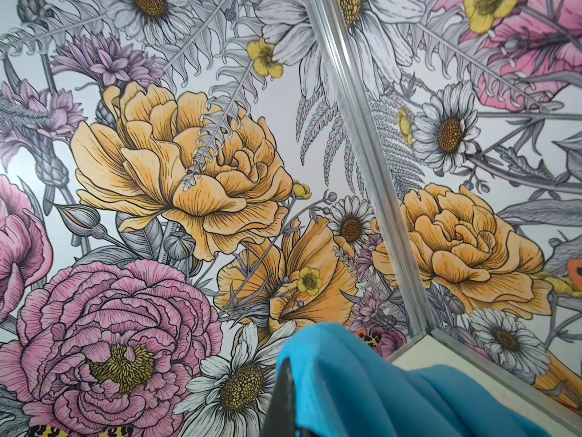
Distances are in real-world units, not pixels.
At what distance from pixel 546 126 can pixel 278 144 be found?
37.4 cm

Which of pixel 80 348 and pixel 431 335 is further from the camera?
pixel 431 335

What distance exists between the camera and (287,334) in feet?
1.722

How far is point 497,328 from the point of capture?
16.92 inches

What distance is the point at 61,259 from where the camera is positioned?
0.402 meters

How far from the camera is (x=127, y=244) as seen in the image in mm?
426

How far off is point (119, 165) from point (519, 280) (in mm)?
650

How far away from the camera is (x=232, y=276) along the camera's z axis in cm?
48.0

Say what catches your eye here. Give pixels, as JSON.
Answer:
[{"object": "cloth", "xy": [370, 385]}]

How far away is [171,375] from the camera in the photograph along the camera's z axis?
46.4 cm

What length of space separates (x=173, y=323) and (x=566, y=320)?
615mm

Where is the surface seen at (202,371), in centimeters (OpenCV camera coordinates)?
(-17.5, 28.6, 48.0)

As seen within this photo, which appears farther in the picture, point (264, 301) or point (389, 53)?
point (264, 301)

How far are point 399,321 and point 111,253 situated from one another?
644mm

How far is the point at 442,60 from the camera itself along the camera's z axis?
1.098 feet

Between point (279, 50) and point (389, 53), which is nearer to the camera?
point (389, 53)

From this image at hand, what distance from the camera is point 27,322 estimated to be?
396 mm

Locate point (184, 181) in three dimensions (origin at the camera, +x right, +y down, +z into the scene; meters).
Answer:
(-0.188, -0.060, 0.442)
